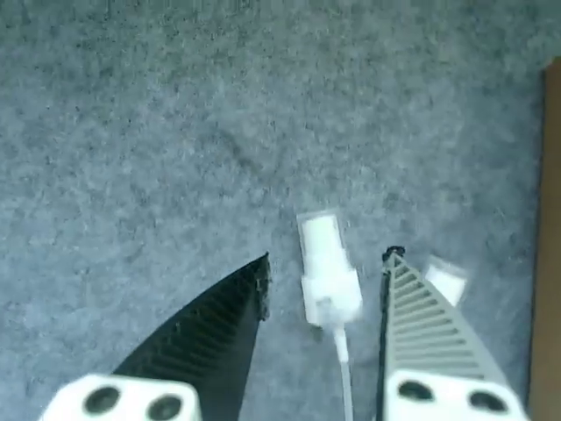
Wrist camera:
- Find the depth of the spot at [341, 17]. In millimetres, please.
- Looks like 163 millimetres.
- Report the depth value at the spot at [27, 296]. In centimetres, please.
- The spot at [27, 296] sits about 17.7 centimetres away.
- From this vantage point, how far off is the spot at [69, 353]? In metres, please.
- I'd say 0.175 metres.
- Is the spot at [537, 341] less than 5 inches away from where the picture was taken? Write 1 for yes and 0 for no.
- 0
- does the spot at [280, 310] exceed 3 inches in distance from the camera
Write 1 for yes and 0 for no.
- 1
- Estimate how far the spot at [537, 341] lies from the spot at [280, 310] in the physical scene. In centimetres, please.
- Somewhere around 10.0 centimetres.
